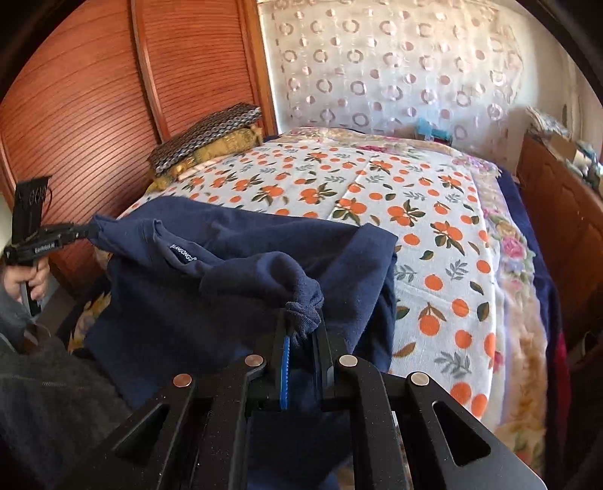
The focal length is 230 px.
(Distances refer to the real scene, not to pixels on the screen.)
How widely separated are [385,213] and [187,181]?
1.275 feet

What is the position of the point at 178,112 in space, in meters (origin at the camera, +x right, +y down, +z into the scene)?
(-0.558, -0.656, 0.837)

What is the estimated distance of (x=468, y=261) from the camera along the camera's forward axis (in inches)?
8.09

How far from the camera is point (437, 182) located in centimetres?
33.3

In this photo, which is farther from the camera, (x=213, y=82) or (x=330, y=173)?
(x=213, y=82)

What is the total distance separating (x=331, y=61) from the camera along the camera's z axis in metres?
1.52

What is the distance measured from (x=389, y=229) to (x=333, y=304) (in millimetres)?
144

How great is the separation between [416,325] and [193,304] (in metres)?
0.17

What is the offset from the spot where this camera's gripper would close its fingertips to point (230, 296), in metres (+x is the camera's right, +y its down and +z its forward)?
(-0.051, -0.007, 0.035)

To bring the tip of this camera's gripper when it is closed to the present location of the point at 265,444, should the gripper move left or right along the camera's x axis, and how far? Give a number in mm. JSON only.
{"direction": "left", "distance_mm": 21}

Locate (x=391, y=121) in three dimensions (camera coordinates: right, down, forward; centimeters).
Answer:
(78.2, -113.8, 166.9)

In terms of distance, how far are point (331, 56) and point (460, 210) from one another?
6.698 ft

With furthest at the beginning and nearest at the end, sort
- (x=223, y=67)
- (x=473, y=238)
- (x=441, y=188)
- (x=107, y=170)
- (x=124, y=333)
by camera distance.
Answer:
(x=223, y=67) → (x=107, y=170) → (x=441, y=188) → (x=473, y=238) → (x=124, y=333)

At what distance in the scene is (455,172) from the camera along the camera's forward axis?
14.24 inches

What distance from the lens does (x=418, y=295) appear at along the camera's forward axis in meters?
0.18

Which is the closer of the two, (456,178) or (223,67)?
(456,178)

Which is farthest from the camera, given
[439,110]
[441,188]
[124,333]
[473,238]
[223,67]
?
[439,110]

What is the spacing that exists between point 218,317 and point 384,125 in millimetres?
2104

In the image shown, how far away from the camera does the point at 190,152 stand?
1.516 feet

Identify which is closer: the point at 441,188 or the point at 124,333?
the point at 124,333

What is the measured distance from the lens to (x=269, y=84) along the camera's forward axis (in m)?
1.90

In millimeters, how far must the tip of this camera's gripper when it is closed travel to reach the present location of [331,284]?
41

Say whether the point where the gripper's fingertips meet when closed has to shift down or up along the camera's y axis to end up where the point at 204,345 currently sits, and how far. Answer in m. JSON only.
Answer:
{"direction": "down", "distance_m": 0.028}

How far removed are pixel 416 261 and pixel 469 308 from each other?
7.3cm

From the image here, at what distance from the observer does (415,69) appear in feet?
4.13

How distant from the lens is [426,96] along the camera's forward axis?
137.5 centimetres

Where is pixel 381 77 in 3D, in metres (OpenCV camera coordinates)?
(0.671, -1.459, 1.444)
